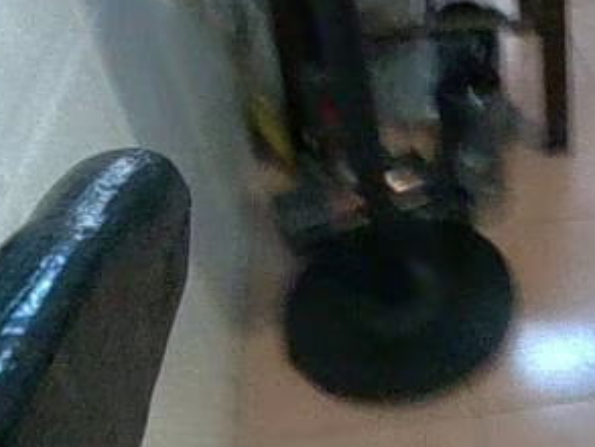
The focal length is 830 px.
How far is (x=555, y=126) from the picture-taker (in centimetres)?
109.0

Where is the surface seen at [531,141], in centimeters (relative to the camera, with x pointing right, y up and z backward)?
(33.6, 11.8, -115.5)

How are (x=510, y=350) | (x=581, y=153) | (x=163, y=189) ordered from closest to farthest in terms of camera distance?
1. (x=163, y=189)
2. (x=510, y=350)
3. (x=581, y=153)

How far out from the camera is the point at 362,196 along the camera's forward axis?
878 mm

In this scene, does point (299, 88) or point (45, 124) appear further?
point (299, 88)

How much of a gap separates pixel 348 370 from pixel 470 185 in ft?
0.893

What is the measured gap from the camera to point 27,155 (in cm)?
54.8

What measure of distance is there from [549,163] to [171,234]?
1.082 meters

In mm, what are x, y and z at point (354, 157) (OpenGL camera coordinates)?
(60, 69, -853)

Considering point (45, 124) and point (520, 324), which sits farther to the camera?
point (520, 324)

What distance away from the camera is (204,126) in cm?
95.2

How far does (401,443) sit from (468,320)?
15.6 centimetres

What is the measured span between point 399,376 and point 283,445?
0.143 metres

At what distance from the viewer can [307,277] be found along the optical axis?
102.5 centimetres

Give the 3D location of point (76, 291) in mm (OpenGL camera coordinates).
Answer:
(-18, -6, -74)

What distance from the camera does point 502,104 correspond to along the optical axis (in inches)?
38.79

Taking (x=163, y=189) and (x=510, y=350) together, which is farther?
(x=510, y=350)

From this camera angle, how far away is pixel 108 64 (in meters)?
0.701

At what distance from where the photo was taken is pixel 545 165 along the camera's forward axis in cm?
111.3

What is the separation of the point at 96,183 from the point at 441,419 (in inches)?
33.54

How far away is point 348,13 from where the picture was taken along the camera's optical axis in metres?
0.751

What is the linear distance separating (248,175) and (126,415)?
3.455 feet

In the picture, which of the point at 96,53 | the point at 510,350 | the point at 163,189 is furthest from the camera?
the point at 510,350
